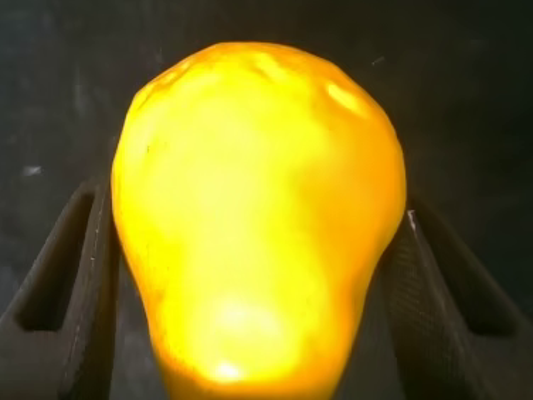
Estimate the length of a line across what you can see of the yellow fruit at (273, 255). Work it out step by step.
Actual span ≈ 5.3 cm
Edge pixels: (112, 194), (365, 290)
Apparent span = sqrt((365 - 112)^2 + (290 - 194)^2) = 271 px
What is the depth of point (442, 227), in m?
0.098
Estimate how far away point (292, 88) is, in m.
0.085
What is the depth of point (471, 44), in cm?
12.4
